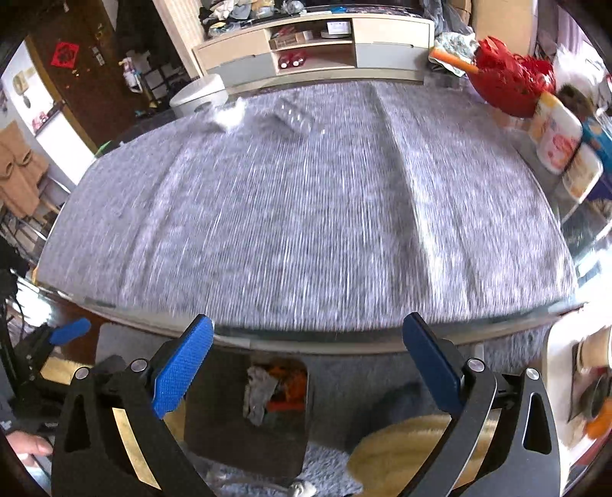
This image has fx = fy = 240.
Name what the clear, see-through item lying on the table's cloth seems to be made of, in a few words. Clear plastic
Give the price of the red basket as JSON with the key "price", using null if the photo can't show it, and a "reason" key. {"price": null, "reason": "The photo doesn't show what the basket cost."}
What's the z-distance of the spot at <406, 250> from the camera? Approximately 17 cm.
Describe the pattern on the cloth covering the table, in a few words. Fine streaky lines
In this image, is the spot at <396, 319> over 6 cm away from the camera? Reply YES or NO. YES
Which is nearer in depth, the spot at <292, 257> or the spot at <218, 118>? It's the spot at <292, 257>.
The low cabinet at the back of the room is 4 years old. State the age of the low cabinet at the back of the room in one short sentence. The low cabinet is 4 years old.
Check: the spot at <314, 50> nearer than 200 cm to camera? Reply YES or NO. YES
